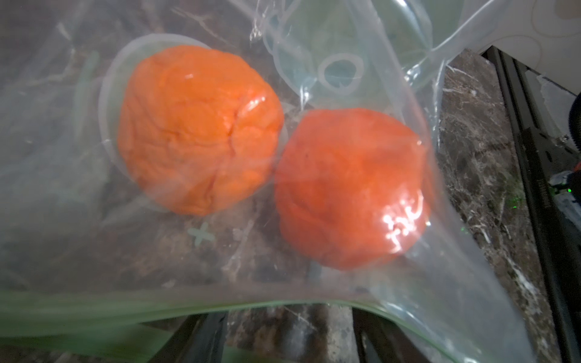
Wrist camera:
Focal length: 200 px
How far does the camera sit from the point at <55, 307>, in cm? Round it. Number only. 8
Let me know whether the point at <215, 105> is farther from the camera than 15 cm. No.
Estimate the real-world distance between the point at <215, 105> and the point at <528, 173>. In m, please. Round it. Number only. 0.32
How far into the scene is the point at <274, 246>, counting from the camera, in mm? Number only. 117
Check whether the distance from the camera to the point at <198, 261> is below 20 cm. Yes.
